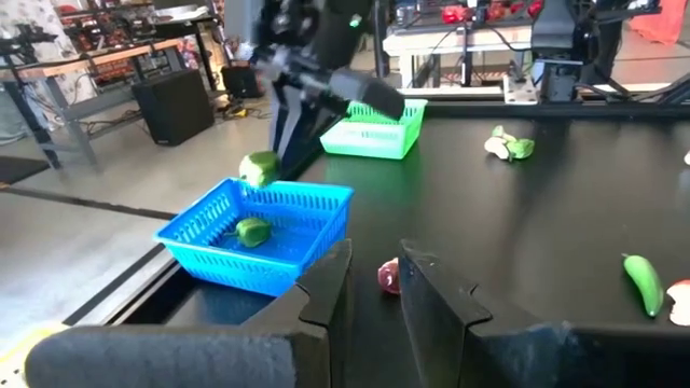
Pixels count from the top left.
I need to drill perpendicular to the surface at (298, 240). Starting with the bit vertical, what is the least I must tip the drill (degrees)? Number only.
1
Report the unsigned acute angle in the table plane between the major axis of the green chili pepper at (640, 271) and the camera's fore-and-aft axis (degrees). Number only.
17
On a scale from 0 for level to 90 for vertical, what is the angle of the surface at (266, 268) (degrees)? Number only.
80
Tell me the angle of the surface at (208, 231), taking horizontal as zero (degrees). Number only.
77
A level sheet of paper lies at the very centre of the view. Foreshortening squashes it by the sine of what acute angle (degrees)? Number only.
32
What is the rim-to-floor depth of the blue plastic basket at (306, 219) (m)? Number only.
0.051
